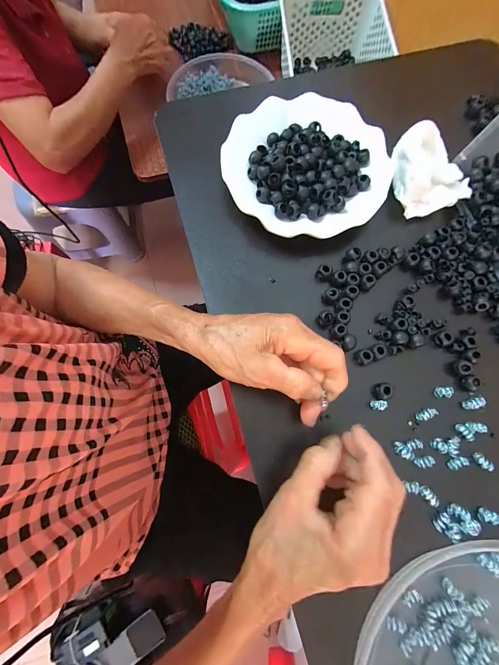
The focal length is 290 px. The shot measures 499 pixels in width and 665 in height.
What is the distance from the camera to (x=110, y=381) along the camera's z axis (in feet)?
0.986

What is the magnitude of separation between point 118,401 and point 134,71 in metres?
0.608

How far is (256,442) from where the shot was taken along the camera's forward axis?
290 mm

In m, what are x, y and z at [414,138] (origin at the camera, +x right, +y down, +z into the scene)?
(0.169, -0.199, 0.297)

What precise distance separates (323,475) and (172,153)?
1.291ft

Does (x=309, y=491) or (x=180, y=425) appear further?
(x=180, y=425)

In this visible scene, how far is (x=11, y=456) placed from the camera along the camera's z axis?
0.562 ft

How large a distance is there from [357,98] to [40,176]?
72.1 centimetres

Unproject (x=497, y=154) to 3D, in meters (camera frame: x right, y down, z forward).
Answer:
(0.264, -0.189, 0.308)

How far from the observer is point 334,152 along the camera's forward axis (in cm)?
31.3

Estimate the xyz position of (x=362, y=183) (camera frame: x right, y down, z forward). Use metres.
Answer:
(0.120, -0.159, 0.309)

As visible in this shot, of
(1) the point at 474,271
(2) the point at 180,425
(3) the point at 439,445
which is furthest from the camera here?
(2) the point at 180,425

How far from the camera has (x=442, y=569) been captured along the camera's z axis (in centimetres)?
23.7

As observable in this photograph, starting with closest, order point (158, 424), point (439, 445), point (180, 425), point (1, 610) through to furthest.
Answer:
point (1, 610) → point (439, 445) → point (158, 424) → point (180, 425)

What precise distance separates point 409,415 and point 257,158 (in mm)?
307

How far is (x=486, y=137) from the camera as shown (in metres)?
0.289

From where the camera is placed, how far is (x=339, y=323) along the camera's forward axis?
0.281m

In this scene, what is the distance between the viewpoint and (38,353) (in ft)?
0.669

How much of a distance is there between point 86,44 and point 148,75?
0.310 meters

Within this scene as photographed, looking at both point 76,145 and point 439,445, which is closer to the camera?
point 439,445

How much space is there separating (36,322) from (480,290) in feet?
1.359

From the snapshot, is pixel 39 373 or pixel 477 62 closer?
pixel 39 373

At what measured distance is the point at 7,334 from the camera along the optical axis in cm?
20.2
